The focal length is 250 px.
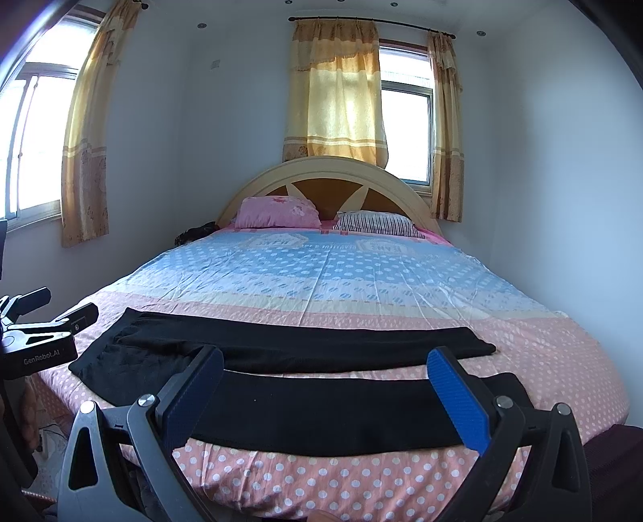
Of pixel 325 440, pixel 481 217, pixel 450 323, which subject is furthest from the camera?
pixel 481 217

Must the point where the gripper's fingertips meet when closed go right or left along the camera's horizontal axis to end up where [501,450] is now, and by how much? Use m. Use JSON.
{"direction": "right", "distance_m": 0.049}

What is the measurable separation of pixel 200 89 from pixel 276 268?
220.5 centimetres

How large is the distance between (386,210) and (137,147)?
2.142m

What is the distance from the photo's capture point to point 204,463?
0.695 feet

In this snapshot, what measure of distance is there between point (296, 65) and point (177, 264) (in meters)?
1.934

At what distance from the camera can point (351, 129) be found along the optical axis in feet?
5.929

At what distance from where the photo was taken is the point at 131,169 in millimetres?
1337

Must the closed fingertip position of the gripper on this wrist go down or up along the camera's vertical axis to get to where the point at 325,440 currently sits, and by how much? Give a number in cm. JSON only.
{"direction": "down", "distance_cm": 16.8}

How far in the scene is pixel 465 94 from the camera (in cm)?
150.9

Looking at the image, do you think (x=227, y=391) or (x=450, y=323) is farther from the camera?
(x=450, y=323)

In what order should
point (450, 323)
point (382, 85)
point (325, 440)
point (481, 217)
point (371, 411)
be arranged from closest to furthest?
point (325, 440) → point (371, 411) → point (450, 323) → point (382, 85) → point (481, 217)

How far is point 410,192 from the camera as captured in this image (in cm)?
187.3

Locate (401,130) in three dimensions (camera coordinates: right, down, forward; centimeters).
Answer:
(67.4, -128.3, 183.1)

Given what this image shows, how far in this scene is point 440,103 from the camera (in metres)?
1.565

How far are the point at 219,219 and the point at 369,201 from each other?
1.332m

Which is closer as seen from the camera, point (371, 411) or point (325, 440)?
point (325, 440)

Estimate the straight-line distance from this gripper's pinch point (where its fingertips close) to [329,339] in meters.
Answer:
0.360

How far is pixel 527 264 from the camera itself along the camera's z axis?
1.445 metres

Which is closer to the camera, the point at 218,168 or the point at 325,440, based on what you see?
the point at 325,440

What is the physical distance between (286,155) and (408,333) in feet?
6.080

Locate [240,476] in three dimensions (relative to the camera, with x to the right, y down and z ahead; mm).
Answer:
(-99, 236, 206)

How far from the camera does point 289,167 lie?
6.185 feet

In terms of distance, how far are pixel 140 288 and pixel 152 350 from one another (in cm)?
41.2

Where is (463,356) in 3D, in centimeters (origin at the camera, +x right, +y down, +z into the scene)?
(26.9, 15.7, 40.6)

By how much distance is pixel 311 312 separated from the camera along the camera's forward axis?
595 millimetres

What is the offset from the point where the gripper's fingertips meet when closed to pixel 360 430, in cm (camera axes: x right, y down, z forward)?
(4.4, 16.2, 14.1)
